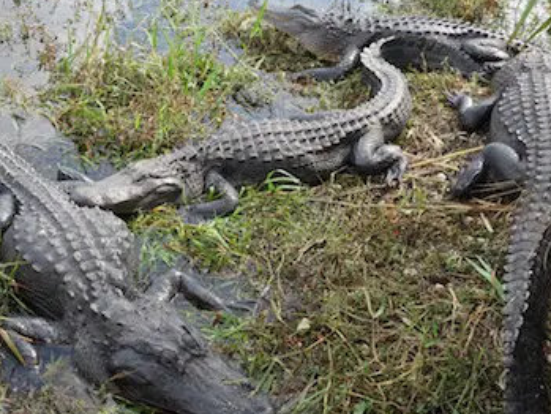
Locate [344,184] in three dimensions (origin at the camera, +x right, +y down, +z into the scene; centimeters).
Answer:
(43, -14, 524)

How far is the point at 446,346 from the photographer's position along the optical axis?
3895 mm

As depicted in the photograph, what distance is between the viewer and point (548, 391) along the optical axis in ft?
11.4

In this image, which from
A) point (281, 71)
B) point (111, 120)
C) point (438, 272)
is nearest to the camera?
point (438, 272)

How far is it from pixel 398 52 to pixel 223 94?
1.57m

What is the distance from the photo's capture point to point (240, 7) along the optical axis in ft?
23.1

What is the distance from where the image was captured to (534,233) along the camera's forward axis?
4223 millimetres

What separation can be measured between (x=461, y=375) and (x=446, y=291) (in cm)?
66

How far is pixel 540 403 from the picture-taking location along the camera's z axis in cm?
334

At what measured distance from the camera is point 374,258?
451 cm

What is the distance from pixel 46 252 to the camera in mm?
4105

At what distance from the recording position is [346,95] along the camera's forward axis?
20.4 ft

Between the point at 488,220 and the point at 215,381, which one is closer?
the point at 215,381

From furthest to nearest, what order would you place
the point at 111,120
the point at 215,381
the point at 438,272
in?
the point at 111,120, the point at 438,272, the point at 215,381

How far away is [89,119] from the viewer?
17.7 ft

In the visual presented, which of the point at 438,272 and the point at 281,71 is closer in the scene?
the point at 438,272

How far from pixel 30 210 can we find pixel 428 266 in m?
2.16

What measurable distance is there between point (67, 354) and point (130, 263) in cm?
62

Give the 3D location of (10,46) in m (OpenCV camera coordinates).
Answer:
(-2.04, -1.23, 6.16)

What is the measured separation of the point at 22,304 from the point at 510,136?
10.2 ft

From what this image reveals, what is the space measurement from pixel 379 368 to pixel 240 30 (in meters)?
3.65

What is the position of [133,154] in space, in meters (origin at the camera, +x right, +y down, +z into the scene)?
(-0.91, -0.34, 5.24)
